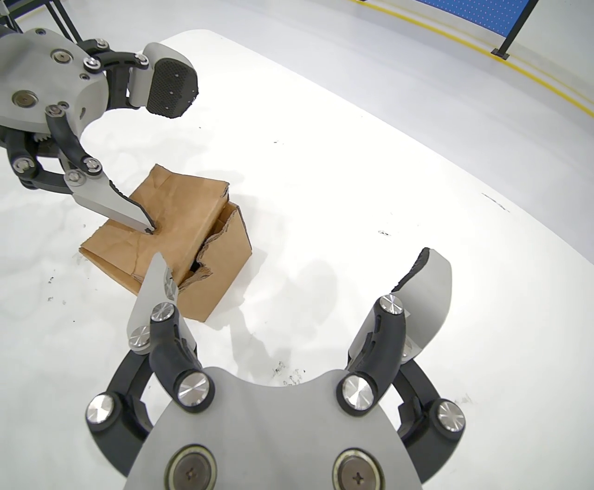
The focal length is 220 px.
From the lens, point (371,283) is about 211 mm away.
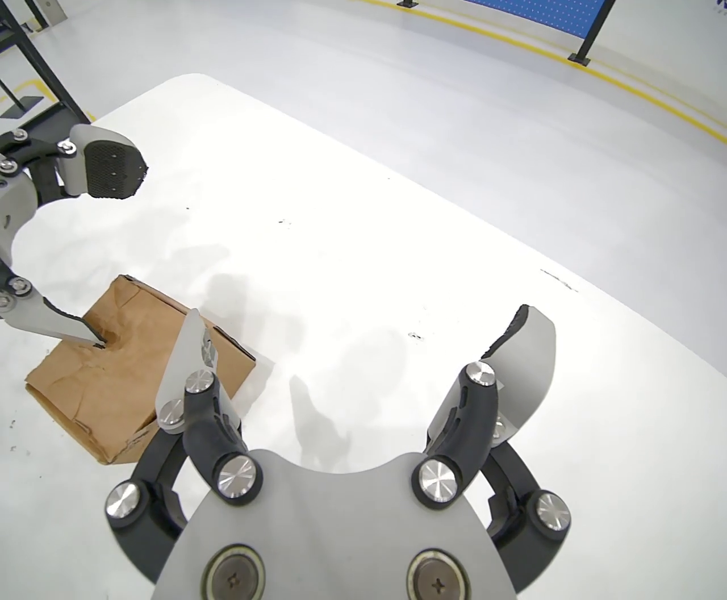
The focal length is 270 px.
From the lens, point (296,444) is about 200 mm away.
